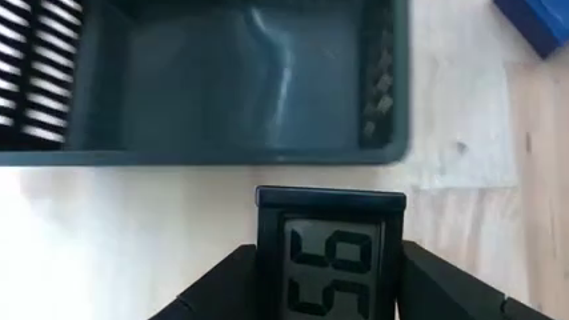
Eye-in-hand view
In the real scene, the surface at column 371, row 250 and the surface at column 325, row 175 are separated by 7.9cm, point to point.
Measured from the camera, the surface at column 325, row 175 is 16.9cm away.
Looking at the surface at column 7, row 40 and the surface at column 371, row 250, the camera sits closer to the surface at column 371, row 250.
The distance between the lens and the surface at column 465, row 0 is 17.5cm.
